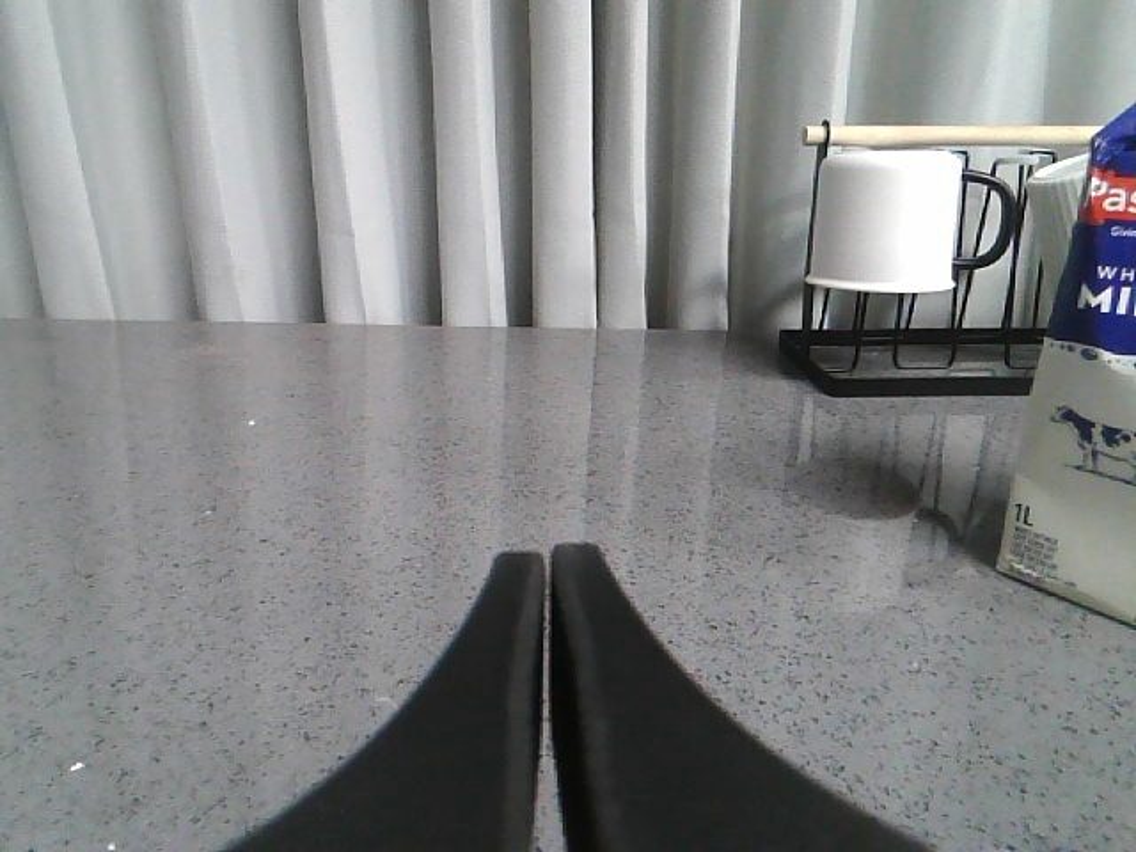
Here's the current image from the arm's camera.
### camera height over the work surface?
roughly 7.8 in

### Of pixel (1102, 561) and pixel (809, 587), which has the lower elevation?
pixel (809, 587)

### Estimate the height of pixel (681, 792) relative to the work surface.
roughly 5.9 in

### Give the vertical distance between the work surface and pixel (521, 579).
roughly 5.6 in

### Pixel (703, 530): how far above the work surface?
roughly 0.0 in

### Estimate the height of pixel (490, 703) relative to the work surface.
roughly 5.8 in

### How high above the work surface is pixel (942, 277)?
roughly 3.3 in

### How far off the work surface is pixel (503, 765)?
roughly 5.9 in

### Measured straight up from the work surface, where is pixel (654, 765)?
roughly 5.9 in

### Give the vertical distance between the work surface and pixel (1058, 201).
roughly 5.1 in

